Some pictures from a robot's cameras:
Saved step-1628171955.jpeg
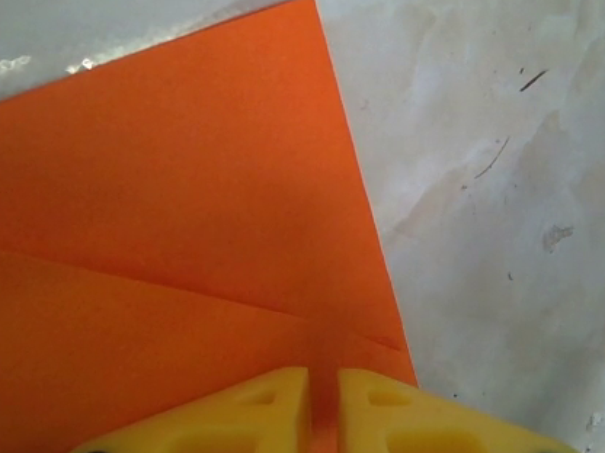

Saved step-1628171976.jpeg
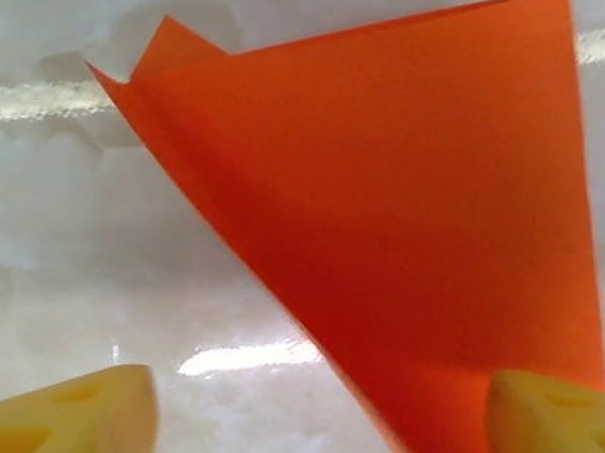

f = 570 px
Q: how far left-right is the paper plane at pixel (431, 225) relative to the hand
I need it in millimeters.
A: Estimate: 22 mm to the right.
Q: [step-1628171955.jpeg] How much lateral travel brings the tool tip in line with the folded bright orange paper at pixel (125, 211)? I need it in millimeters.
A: Roughly 24 mm to the left.
